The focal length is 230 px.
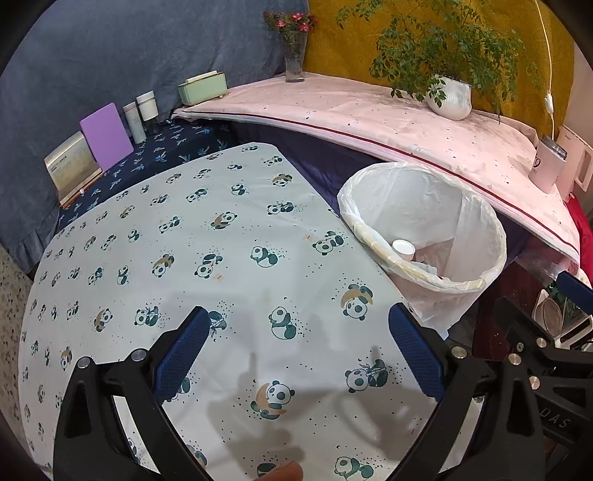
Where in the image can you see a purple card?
(106,135)

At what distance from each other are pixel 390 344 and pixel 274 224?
0.625 ft

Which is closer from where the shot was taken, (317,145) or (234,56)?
(317,145)

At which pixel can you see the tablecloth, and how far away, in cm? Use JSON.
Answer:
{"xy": [222, 259], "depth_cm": 24.9}

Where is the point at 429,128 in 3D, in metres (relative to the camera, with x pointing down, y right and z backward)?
(-0.275, 0.323, -0.441)

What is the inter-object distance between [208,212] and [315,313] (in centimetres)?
21.0

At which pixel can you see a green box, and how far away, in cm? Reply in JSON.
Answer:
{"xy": [202, 87], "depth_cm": 70.3}

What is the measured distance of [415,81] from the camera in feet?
1.60

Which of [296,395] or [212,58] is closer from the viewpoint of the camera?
[296,395]

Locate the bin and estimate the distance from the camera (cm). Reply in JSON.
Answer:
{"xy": [478, 229], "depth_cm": 27.9}

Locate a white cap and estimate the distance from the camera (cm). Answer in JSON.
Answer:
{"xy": [403, 249], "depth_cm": 42.6}

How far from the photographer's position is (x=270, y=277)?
0.23m

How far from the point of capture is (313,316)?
7.76 inches

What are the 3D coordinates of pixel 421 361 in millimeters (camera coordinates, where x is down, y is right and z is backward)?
(49, 50, -72)

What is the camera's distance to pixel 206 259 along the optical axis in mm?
251

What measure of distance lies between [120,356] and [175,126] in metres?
0.95

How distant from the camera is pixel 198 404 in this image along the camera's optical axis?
144 mm

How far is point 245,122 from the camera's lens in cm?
56.4

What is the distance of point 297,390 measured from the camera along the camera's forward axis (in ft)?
0.51

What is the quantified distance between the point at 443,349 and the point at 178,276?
0.845ft

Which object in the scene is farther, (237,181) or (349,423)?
(237,181)

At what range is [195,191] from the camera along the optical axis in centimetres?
35.2
